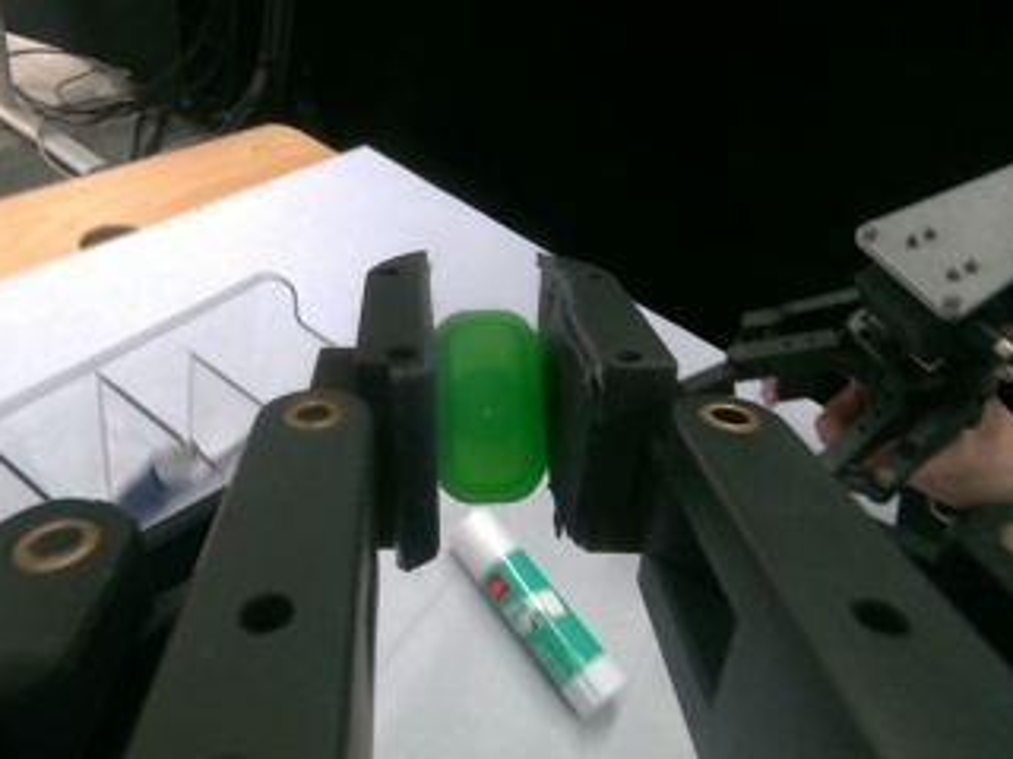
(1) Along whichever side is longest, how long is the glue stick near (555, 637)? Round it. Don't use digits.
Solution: Nine centimetres.
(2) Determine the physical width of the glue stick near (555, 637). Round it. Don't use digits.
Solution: Two centimetres.
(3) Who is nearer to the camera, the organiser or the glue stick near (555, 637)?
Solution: The organiser.
